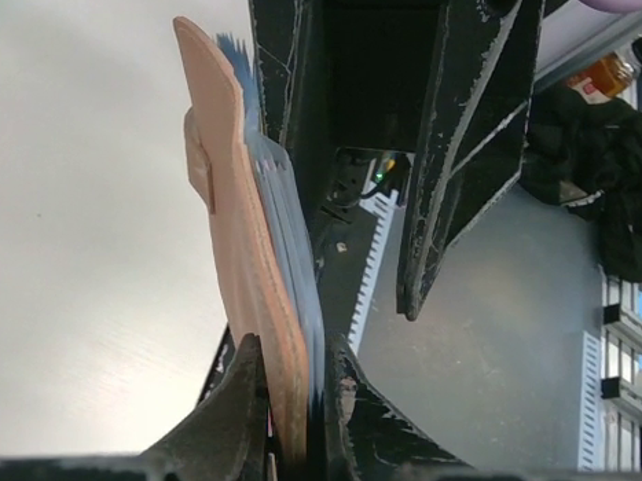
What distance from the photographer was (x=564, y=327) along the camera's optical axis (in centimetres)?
77.6

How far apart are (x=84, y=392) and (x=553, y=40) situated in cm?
75.1

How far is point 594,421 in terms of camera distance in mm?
743

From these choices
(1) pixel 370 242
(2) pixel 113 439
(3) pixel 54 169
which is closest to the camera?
(2) pixel 113 439

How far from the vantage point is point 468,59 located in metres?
0.149

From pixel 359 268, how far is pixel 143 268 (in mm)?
224

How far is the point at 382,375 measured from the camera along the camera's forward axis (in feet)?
1.896

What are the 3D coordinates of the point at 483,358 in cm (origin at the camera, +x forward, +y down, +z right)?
(66.9, 13.3, 18.2)

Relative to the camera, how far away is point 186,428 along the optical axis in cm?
8.7

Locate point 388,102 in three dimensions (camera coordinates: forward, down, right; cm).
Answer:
(20.3, -4.6, 2.2)

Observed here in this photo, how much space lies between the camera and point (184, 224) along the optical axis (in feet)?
1.694

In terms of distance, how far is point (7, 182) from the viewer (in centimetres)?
44.3

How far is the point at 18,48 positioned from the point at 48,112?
0.193ft

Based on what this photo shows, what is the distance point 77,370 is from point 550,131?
0.671m

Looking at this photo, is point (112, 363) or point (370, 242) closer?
point (112, 363)

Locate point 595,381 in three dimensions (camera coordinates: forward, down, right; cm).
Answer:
(77.2, 18.4, 35.7)

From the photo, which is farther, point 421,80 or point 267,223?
point 421,80

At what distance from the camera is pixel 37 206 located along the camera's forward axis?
0.450m

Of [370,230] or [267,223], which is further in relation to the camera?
[370,230]

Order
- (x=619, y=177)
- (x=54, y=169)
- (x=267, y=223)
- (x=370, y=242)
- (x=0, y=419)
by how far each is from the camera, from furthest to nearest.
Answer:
(x=619, y=177) → (x=370, y=242) → (x=54, y=169) → (x=0, y=419) → (x=267, y=223)

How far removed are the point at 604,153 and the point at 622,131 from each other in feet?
0.191

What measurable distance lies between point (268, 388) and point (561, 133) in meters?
0.809

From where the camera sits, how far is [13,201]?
17.34 inches
